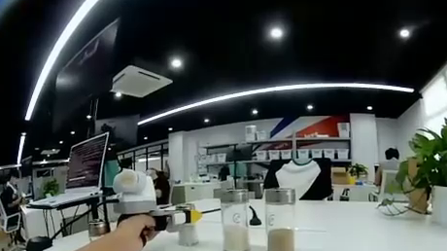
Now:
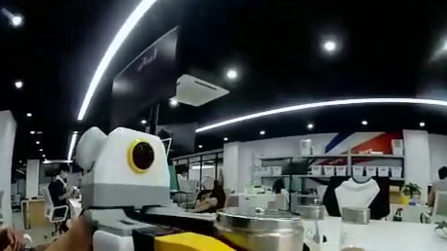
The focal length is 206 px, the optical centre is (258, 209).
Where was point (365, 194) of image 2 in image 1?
[306, 175]
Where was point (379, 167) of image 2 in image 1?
[325, 150]
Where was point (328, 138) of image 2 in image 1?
[274, 123]
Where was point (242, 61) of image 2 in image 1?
[186, 50]
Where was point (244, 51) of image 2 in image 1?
[188, 39]
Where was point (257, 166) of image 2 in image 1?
[201, 155]
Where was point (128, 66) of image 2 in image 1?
[71, 61]
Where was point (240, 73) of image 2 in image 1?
[184, 62]
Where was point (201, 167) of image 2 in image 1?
[147, 160]
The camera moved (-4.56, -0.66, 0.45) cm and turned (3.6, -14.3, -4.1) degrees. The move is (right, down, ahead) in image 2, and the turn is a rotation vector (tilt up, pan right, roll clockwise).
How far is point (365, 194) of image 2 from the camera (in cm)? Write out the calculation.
Match in image 1: (306, 175)
Lens distortion: too large to triangulate
Depth ≈ 110.7 cm
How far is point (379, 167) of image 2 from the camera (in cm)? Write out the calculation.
Match in image 1: (325, 150)
Lens distortion: too large to triangulate
Depth ≈ 420.7 cm
